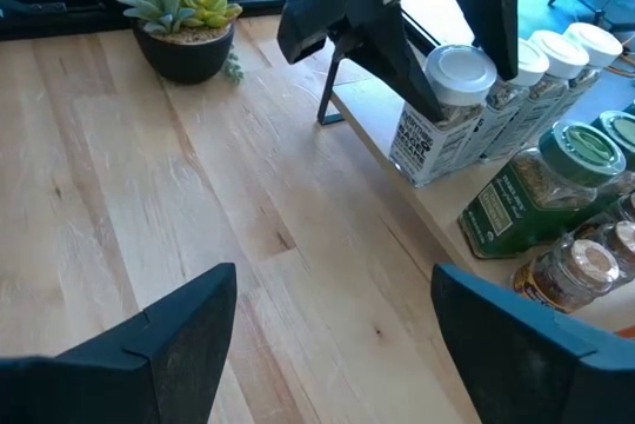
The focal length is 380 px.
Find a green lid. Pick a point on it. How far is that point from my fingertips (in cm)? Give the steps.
Where the fingertips would meet: at (336, 277), depth: about 10.9 cm
Green lid: at (581, 154), depth: about 21.5 cm
Ahead = object depth - fingertip depth = 21.5 - 10.9 = 10.6 cm
Right of the fingertips: about 15.0 cm
Down from the fingertips: about -5.2 cm
Distance = sqrt(ahead^2 + right^2 + down^2) = sqrt(10.6^2 + 15.0^2 + (-5.2)^2) = 19.1 cm
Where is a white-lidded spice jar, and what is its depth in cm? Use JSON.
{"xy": [461, 70], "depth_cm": 24.0}
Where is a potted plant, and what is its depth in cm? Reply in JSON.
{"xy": [184, 28], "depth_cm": 36.2}
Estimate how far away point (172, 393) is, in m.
0.07
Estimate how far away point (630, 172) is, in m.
0.24
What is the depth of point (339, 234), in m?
0.34
